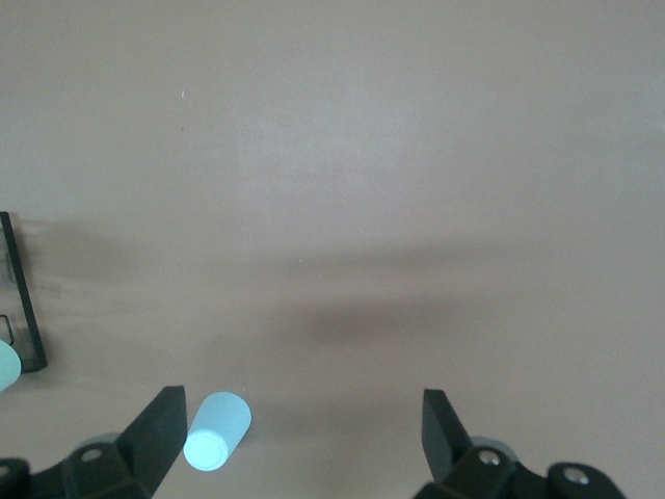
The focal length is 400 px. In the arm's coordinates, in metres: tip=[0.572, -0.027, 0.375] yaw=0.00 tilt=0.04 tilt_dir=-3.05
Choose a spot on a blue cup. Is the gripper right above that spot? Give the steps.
Blue cup: pixel (217, 432)
Going straight down, the gripper lands at: (334, 261)
Offset right in the image: about -0.146 m
Offset up in the image: about -0.203 m
Image right, in the arm's axes = (cos(yaw), sin(yaw)) = (cos(0.00), sin(0.00)) = (1.000, 0.000)
Image up, in the arm's axes = (-sin(yaw), cos(yaw)) = (0.000, 1.000)
Move = offset right * image right + offset up * image up = -0.146 * (1.000, 0.000) + (-0.203) * (0.000, 1.000) = (-0.146, -0.203) m
Target = tip + move = (0.572, -0.027) + (-0.146, -0.203) = (0.426, -0.230) m
Length of the move = sqrt((-0.146)^2 + (-0.203)^2) = 0.250 m
Lined up (within 0.02 m)? 0.250 >= 0.02, so no
